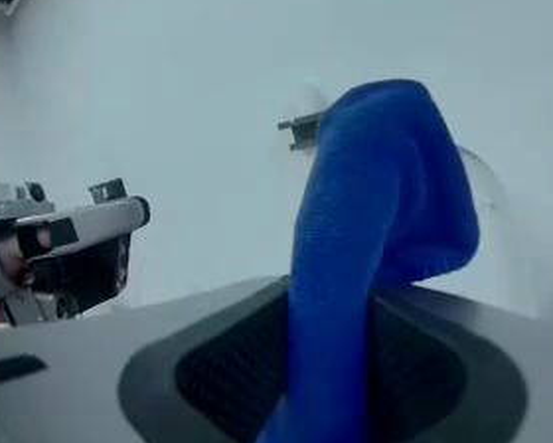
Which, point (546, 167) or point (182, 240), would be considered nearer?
point (546, 167)

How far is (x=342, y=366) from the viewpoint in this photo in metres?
0.098

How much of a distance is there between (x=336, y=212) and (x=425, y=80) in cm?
75.8

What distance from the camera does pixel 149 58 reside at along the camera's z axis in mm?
1073

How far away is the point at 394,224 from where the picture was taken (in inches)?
4.11

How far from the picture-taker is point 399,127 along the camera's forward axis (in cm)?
9.4

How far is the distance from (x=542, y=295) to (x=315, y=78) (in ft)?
3.246

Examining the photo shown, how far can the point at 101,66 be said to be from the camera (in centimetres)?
123.7

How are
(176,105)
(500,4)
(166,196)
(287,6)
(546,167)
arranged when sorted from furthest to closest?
(166,196)
(176,105)
(287,6)
(546,167)
(500,4)

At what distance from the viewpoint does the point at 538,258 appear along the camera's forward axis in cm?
70.4

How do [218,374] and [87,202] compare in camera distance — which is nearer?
[218,374]

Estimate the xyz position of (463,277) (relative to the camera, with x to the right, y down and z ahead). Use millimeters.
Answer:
(424, 152, 633)

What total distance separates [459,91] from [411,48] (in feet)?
0.571

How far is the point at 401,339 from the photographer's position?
0.082 metres

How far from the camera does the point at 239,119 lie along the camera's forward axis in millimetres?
974

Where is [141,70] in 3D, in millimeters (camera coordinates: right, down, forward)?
(-596, -600, 1117)

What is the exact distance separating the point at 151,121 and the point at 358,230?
4.249 ft

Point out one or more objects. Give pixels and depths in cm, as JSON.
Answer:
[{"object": "cloth", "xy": [370, 218], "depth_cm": 9.4}]
